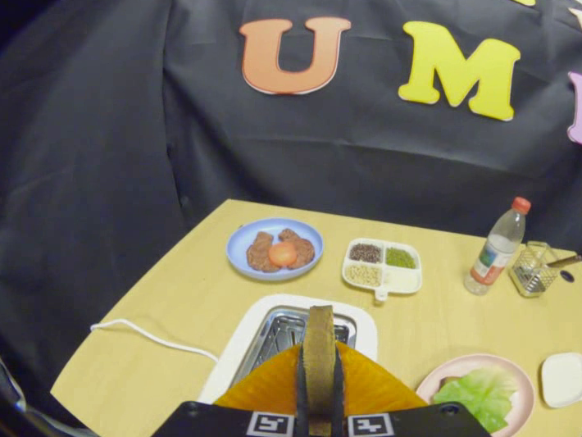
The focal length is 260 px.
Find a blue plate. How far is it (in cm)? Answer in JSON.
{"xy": [241, 238], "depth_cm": 56.4}
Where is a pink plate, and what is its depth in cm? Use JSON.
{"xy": [463, 364], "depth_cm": 30.6}
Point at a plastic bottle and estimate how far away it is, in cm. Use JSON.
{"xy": [506, 233], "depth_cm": 39.3}
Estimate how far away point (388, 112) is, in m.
0.660
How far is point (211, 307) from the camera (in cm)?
39.3
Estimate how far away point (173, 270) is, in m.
0.456
